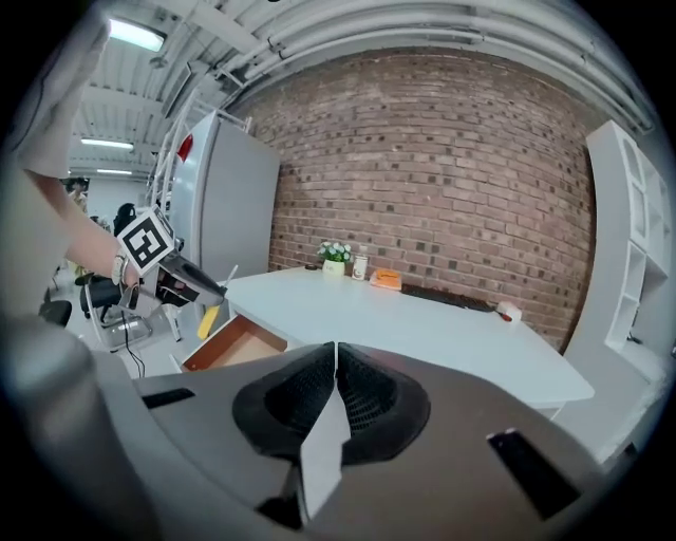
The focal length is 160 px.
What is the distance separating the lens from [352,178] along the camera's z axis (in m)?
0.86

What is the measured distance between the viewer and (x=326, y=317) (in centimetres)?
42.3

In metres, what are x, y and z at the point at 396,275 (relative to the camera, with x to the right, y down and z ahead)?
(0.295, 0.039, 0.771)

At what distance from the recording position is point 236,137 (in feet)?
2.07

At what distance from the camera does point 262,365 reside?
7.3 centimetres

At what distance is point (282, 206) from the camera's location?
3.587 ft

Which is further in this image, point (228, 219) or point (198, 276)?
point (228, 219)

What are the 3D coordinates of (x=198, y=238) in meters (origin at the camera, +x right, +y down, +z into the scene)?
(-0.673, -0.141, 0.623)

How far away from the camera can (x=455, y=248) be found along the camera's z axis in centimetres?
68.8

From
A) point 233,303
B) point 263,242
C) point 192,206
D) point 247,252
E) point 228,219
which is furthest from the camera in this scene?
point 263,242

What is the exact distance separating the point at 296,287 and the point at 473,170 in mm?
1026

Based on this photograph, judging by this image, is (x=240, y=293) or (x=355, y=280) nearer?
(x=240, y=293)

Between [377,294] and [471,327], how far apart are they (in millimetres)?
375

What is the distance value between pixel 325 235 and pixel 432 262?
62.6 centimetres

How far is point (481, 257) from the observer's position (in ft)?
2.09

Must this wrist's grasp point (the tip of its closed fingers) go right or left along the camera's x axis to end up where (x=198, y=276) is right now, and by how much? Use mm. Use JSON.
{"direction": "left", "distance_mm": 261}

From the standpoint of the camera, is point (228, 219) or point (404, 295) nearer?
point (404, 295)

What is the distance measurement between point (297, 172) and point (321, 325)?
105.3cm

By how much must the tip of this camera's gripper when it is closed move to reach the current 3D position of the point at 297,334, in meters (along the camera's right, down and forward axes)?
(-0.081, 0.094, 0.223)

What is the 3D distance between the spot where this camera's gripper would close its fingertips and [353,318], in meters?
0.34

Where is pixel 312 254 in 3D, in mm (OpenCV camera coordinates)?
(-166, -87, 1032)

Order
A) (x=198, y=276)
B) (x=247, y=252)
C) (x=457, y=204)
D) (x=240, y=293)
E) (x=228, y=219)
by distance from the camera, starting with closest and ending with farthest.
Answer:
(x=198, y=276) → (x=240, y=293) → (x=457, y=204) → (x=228, y=219) → (x=247, y=252)

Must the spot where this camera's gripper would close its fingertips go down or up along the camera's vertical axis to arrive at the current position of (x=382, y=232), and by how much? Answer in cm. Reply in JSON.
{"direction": "up", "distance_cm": 23.9}

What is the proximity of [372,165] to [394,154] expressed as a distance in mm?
137

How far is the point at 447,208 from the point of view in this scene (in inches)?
26.81

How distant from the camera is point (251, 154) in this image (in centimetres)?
75.9

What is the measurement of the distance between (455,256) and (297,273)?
81.6 centimetres
